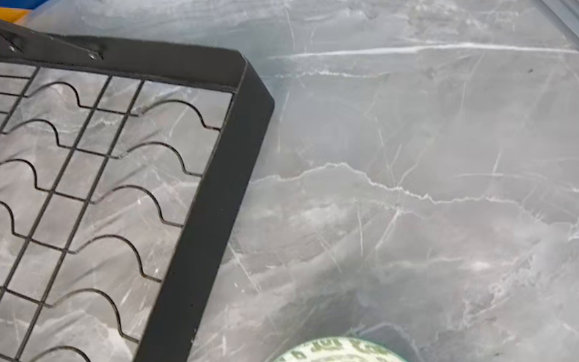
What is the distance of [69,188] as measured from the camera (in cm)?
39.9

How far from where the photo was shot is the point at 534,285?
0.27 meters

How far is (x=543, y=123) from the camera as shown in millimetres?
295

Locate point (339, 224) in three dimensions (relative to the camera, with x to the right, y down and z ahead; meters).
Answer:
(0.036, 0.027, 0.319)

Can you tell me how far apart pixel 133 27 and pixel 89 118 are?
97mm

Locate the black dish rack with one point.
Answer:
(188, 285)

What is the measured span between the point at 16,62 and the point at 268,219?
1.015 ft

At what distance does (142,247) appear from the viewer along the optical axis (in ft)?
1.18

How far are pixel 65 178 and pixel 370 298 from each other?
271mm

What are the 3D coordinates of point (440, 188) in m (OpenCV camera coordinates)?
(0.103, 0.004, 0.304)

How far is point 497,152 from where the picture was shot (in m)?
0.30

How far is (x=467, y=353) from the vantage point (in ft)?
0.89

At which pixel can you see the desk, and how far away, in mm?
(463, 100), 318 mm

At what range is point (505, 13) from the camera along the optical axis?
0.33 m

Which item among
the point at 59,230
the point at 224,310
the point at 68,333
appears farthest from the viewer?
the point at 59,230

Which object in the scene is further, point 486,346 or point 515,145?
point 515,145

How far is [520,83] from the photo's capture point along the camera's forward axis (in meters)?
0.31

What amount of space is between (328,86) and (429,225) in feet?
0.42

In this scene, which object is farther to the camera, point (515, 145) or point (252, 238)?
point (252, 238)
